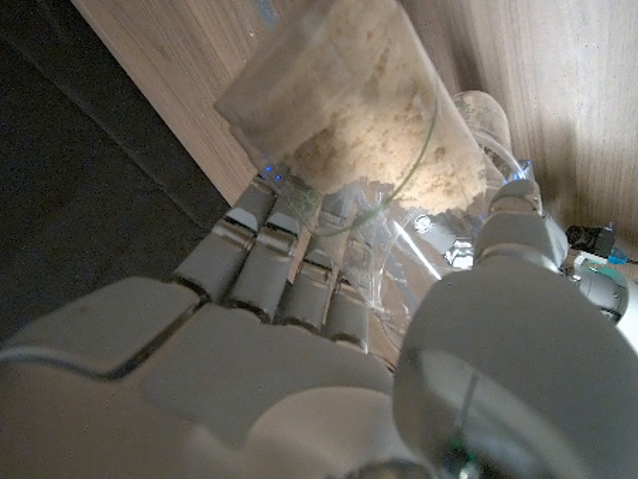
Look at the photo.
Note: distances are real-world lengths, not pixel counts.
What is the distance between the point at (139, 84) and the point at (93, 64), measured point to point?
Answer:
About 2.2 inches, straight-line.
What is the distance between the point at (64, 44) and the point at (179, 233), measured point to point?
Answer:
About 10.7 inches, straight-line.
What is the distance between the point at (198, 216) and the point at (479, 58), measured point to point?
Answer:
About 18.6 inches, straight-line.
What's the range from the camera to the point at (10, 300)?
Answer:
14.6 inches from the camera.
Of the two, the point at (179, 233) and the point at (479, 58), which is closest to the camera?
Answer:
That's the point at (479, 58).
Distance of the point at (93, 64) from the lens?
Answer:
I'd say 18.7 inches.
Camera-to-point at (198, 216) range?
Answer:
The camera is 22.4 inches from the point at (198, 216).
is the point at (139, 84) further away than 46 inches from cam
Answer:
No.
